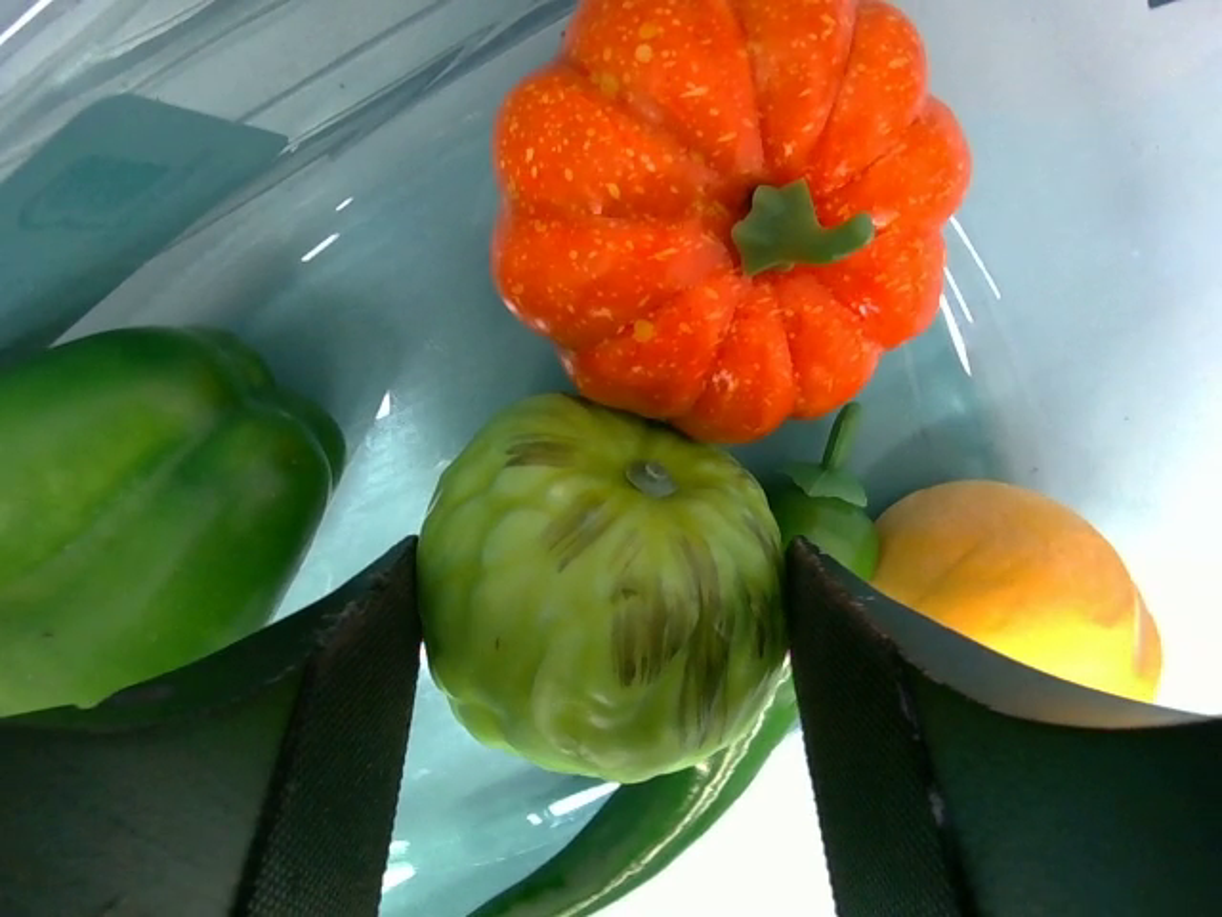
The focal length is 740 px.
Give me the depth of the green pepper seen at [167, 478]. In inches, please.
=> About 4.6 inches.
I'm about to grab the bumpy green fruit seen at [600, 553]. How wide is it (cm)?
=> 6.7 centimeters or so.
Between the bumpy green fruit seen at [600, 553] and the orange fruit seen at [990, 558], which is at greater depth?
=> The orange fruit is further.
